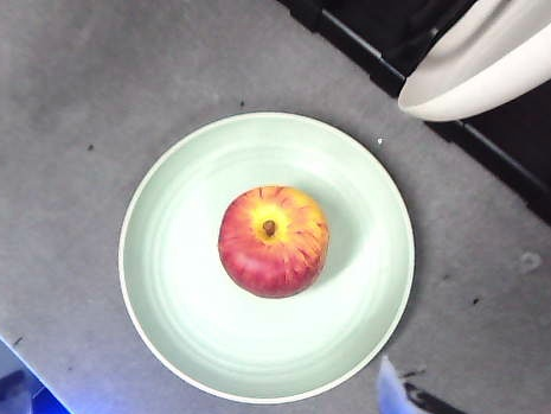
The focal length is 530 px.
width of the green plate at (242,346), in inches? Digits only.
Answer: 7.8
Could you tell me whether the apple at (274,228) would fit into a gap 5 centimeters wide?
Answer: no
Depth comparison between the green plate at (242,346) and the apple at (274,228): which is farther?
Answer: green plate
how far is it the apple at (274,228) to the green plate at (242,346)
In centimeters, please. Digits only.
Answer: 9.8
